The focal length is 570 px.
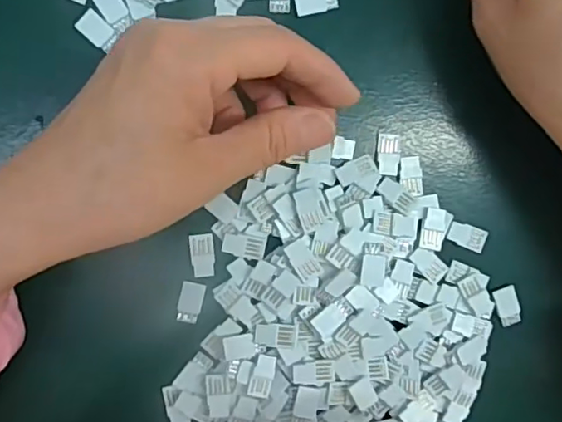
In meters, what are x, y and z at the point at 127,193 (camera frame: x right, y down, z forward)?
(-0.053, -0.006, 0.199)

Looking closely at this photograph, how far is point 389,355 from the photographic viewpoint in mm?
287

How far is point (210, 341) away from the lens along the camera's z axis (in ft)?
0.938

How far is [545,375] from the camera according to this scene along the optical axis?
0.303m

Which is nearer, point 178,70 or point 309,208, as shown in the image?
point 178,70

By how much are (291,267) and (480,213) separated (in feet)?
0.333

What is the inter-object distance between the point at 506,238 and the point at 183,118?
18.3cm

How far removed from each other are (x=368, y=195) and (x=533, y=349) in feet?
0.398

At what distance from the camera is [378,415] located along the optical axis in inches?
11.56

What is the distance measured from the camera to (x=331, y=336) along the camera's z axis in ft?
0.919

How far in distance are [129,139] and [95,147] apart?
0.012 metres

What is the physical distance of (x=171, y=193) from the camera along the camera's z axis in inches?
8.14

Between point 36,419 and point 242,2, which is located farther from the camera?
point 36,419

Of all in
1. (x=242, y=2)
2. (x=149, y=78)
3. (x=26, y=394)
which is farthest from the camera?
(x=26, y=394)

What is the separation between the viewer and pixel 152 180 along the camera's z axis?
0.658 feet

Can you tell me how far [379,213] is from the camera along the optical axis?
28.0cm

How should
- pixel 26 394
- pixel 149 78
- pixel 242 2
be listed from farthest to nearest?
pixel 26 394 > pixel 242 2 > pixel 149 78

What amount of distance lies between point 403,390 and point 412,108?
0.465 feet

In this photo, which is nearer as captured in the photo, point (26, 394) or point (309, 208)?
point (309, 208)

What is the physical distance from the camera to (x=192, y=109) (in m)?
0.198

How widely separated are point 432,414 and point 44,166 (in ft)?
0.729

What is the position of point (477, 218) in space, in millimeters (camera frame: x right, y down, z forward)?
(101, 4, 294)

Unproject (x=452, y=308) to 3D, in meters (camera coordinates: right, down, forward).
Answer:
(0.088, 0.050, 0.293)
